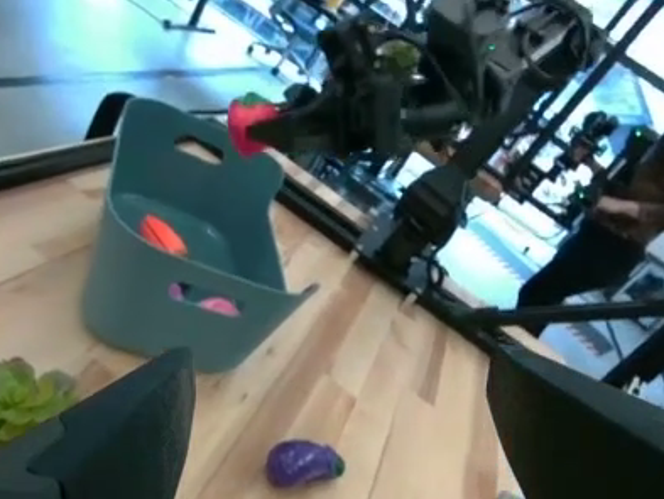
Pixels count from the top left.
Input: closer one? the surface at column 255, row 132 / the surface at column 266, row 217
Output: It's the surface at column 255, row 132.
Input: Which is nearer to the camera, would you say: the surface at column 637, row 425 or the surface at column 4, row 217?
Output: The surface at column 637, row 425, I think.
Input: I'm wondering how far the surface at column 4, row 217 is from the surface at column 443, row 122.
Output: Estimated: 41.1 cm.
